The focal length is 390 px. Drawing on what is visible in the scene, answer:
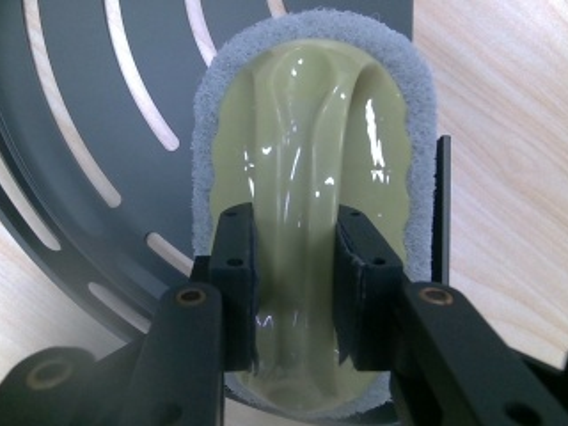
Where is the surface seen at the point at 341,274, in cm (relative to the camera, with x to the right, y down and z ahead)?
(1.3, 1.4, 8.8)

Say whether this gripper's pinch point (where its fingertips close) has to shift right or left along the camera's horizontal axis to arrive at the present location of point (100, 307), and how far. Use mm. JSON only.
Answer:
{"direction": "left", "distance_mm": 78}

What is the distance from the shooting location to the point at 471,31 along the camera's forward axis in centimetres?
20.2

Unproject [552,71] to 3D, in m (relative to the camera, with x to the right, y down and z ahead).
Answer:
(0.137, -0.072, 0.207)

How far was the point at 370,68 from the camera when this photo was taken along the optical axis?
0.111 meters

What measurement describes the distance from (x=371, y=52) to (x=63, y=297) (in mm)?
179

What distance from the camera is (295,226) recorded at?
96 mm

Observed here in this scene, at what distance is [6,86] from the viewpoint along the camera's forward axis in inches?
7.11

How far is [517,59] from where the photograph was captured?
20.5cm

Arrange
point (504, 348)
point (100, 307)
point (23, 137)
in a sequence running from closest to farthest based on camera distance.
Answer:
point (504, 348) < point (100, 307) < point (23, 137)

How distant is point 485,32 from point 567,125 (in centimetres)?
6.4

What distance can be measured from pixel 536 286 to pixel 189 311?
20.7 cm

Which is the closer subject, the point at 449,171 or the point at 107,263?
the point at 449,171

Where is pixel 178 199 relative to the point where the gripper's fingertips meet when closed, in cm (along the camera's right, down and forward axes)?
(-5.3, -1.3, 7.7)

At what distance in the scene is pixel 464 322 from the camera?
6.6cm

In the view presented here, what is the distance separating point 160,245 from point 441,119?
0.512ft

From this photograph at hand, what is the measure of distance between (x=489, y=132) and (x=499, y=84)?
0.082 ft

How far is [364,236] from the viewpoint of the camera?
0.292ft

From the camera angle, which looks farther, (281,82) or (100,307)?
(100,307)

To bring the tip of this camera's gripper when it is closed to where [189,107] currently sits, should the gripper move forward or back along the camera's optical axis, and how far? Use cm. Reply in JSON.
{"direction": "forward", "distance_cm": 7.7}

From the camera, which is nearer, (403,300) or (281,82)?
(403,300)

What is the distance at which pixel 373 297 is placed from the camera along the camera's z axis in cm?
7.9

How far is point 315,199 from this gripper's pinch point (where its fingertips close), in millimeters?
21

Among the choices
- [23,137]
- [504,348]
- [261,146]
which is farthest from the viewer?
[23,137]

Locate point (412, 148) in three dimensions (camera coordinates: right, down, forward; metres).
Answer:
(0.037, -0.019, 0.116)

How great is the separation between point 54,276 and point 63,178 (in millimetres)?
59

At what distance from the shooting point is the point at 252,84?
0.364 feet
